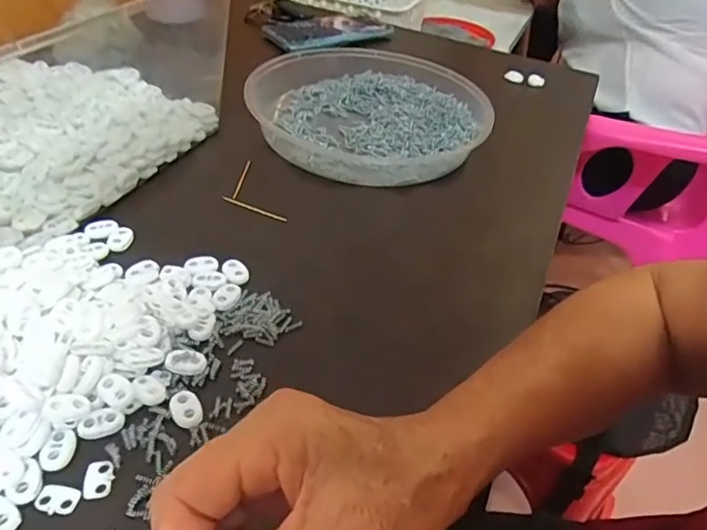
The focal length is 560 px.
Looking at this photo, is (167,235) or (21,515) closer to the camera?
(21,515)

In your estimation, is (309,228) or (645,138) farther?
(645,138)

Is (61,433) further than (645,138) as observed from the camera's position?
No

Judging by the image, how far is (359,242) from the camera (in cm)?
42.8

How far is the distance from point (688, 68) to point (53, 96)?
3.371 ft

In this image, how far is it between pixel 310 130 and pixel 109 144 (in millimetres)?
181

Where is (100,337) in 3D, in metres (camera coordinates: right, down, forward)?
(-0.140, 0.040, 0.310)

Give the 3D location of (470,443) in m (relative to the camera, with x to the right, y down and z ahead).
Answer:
(0.045, 0.069, 0.214)

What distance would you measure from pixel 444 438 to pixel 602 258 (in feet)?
5.22

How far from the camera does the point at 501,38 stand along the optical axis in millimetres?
1148

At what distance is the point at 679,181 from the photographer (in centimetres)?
105.3

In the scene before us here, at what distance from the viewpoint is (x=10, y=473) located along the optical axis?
0.26 m

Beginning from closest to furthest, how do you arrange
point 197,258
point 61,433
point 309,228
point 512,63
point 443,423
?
1. point 443,423
2. point 61,433
3. point 197,258
4. point 309,228
5. point 512,63

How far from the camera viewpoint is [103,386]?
0.30 metres

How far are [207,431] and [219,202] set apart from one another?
0.701ft

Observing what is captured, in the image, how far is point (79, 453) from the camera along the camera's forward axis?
281 millimetres

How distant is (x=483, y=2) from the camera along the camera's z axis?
129.2 centimetres

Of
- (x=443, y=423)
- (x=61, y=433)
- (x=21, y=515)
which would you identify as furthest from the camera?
(x=61, y=433)

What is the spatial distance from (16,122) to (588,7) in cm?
100.7

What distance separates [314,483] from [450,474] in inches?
1.96

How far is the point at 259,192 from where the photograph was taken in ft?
1.50

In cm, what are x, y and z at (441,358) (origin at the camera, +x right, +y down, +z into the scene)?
(5.7, 6.1, 36.1)

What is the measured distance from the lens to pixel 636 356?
0.28 meters
